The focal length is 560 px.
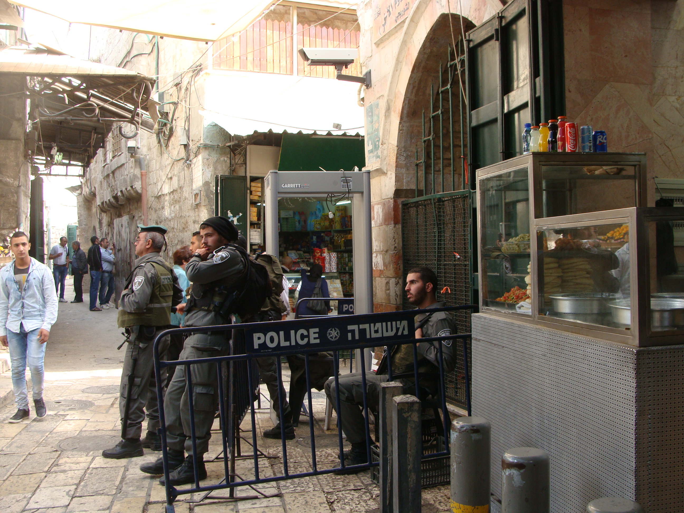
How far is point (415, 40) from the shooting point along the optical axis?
6.36 m

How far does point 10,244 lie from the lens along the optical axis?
6.46 m

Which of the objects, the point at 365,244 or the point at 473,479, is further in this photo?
the point at 365,244

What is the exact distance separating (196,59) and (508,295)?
997 centimetres

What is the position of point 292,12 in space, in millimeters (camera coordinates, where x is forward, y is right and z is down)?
(11219, -995, -4892)

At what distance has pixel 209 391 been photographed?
12.3 ft

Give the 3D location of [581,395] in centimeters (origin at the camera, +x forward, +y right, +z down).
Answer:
(252, 107, 63)

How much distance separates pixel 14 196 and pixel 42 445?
473 centimetres

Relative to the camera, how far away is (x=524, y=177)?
3.19m

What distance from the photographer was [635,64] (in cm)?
436

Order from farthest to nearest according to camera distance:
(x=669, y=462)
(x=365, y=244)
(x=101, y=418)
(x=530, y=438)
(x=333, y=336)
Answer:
(x=365, y=244) > (x=101, y=418) > (x=333, y=336) > (x=530, y=438) > (x=669, y=462)

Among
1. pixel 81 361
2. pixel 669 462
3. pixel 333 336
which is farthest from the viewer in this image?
pixel 81 361

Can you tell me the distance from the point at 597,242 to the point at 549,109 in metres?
1.68

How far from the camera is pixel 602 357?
2.41m

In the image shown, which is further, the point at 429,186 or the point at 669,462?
the point at 429,186

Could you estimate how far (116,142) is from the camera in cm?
1967

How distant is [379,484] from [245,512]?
0.89 m

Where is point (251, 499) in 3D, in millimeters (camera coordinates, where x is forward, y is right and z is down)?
(3566, -577, 1544)

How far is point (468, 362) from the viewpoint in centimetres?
486

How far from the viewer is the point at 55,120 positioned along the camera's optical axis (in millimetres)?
13250

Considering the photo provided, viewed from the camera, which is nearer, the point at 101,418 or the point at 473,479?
the point at 473,479

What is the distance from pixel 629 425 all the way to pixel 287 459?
2.43m

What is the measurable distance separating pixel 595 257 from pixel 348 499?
214cm
